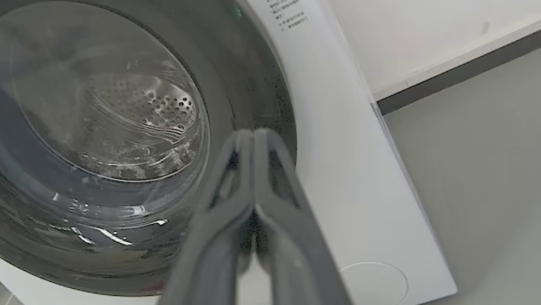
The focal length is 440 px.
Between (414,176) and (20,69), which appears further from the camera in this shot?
(414,176)

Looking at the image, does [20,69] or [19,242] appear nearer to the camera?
[20,69]

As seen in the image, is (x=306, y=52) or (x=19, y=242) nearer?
(x=306, y=52)

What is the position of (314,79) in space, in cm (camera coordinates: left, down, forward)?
(-4.6, -7.8, 46.9)

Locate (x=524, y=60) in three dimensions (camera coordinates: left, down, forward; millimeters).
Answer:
(-588, -216, 1035)

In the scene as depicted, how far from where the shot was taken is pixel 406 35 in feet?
3.401

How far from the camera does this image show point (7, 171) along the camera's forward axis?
569 millimetres

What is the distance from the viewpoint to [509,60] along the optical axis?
105.8cm

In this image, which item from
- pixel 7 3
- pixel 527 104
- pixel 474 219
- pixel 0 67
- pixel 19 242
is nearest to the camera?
pixel 7 3

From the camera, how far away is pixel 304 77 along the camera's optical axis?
46.9 cm

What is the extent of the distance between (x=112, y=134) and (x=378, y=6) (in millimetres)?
707

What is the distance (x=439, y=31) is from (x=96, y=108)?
32.13 inches

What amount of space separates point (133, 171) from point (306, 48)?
0.293 metres

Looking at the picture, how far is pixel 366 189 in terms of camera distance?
0.545 m

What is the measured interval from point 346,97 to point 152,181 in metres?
0.286

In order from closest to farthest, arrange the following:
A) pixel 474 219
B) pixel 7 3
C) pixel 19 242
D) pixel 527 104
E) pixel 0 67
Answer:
pixel 7 3, pixel 0 67, pixel 19 242, pixel 474 219, pixel 527 104

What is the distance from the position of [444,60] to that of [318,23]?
73.6cm

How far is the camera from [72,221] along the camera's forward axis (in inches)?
23.21

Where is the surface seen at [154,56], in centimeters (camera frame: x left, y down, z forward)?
(13.2, -10.8, 48.3)

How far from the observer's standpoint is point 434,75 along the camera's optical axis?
107.5 cm

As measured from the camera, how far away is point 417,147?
0.987m

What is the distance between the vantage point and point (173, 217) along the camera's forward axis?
564 mm
